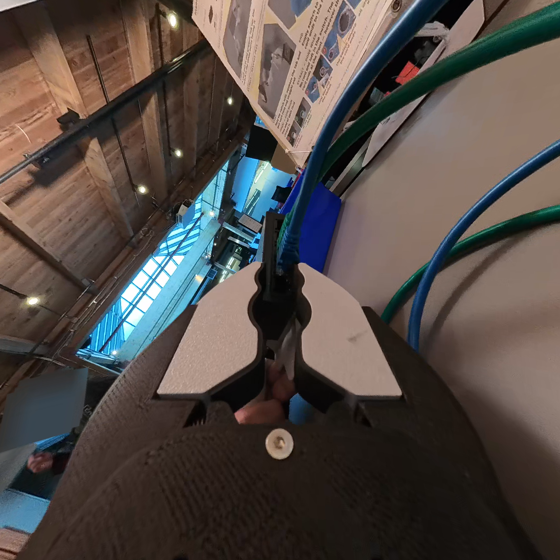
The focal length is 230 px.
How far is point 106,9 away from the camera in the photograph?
255.9 centimetres

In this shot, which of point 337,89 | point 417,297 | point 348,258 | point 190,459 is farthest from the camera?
point 337,89

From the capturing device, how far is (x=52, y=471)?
3720mm

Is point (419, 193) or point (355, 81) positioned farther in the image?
point (419, 193)

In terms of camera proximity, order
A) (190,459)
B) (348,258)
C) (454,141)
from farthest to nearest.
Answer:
(348,258), (454,141), (190,459)

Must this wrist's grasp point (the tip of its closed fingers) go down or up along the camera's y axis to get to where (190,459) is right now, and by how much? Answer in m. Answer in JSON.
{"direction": "down", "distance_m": 0.044}

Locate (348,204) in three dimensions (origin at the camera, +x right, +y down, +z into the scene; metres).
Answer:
(0.129, -0.141, 0.442)

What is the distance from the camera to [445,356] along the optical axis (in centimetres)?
12.2

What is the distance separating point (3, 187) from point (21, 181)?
195mm

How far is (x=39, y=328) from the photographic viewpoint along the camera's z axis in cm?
406.6

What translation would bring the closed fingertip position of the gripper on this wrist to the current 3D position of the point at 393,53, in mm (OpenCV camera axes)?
(31, -55, -79)

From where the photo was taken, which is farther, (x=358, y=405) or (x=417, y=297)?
(x=417, y=297)

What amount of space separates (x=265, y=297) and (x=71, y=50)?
12.989ft

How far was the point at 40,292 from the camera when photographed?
12.160 feet

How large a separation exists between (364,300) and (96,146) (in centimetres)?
403.8

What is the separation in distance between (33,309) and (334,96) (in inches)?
208.86

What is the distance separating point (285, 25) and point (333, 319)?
1.615 ft

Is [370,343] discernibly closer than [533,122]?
Yes

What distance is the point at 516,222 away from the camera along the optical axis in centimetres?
11.6

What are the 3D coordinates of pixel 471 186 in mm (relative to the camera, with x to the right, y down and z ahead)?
(135, -66, 166)

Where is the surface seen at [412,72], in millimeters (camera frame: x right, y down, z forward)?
(382, -596, 675)

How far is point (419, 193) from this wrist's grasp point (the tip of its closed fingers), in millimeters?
174

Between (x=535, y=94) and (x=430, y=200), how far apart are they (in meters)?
0.081

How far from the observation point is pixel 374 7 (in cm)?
27.2

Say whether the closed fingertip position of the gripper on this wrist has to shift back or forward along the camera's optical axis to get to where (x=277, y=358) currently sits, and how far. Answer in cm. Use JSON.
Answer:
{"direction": "forward", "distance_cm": 7.2}

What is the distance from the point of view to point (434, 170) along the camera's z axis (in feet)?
0.728

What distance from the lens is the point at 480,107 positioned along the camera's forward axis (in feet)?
0.669
